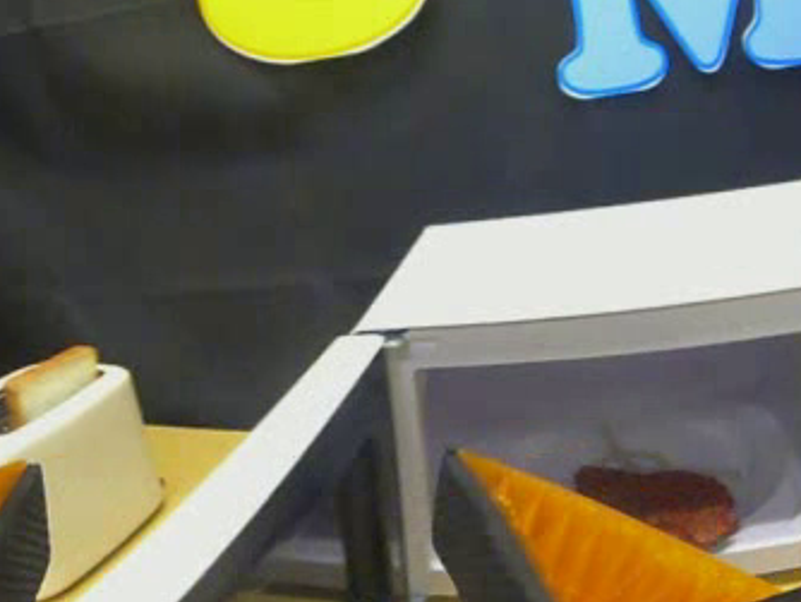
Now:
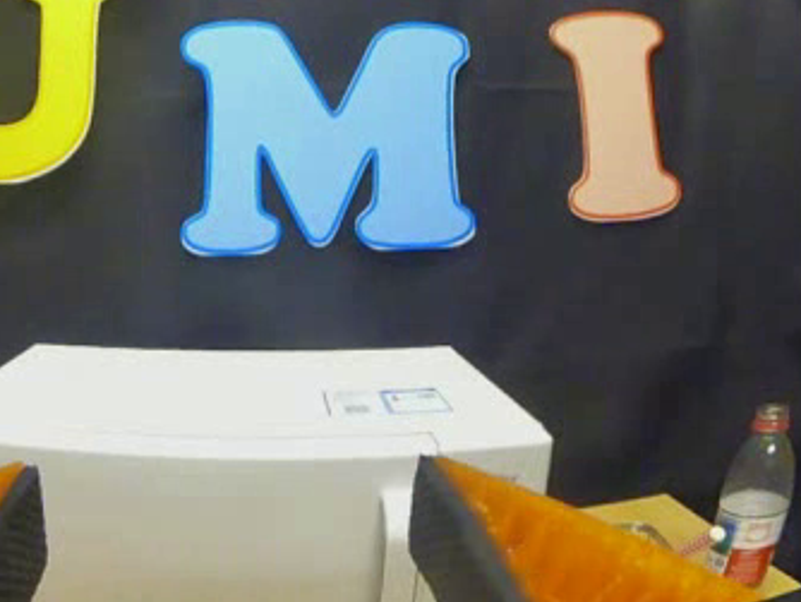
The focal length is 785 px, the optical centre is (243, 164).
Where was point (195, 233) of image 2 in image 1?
[574, 75]
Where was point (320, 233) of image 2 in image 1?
[708, 57]
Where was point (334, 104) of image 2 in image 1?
out of view
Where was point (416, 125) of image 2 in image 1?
out of view
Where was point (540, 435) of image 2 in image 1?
out of view
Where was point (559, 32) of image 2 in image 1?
out of view
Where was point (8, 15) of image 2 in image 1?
out of view
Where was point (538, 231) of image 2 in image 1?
out of view
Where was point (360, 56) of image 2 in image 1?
out of view
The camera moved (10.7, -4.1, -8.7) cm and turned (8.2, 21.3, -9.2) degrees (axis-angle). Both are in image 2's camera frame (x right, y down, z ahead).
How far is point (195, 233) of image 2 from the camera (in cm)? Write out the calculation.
Match in image 1: (574, 75)
Lens distortion: too large to triangulate
Depth by eye ≈ 89.7 cm
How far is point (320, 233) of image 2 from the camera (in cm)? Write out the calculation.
Match in image 1: (708, 57)
Lens distortion: too large to triangulate
Depth by eye ≈ 89.6 cm
